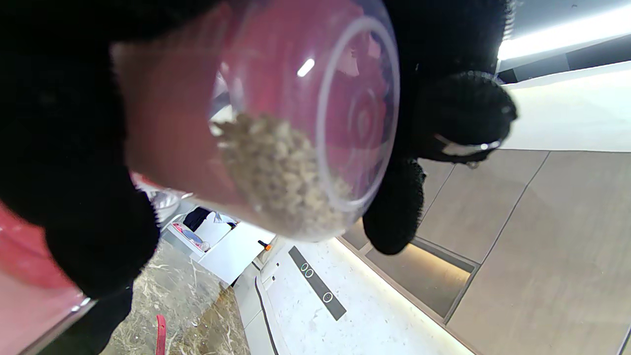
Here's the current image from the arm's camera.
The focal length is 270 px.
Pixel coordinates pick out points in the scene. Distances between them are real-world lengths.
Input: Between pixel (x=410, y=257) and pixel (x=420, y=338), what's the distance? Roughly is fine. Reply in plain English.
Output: That's roughly 9 inches.
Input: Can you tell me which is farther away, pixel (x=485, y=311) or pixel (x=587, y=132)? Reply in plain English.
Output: Pixel (x=587, y=132) is farther.
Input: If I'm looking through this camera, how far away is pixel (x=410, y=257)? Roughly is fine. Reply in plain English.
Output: The depth is 32 inches.
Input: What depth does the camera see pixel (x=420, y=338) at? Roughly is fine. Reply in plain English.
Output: About 26 inches.
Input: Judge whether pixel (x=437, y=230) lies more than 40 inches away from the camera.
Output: No
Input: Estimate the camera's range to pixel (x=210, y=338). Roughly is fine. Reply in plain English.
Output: It's roughly 28 inches from the lens.
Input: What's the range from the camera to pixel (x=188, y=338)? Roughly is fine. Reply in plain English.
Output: 25 inches or so.
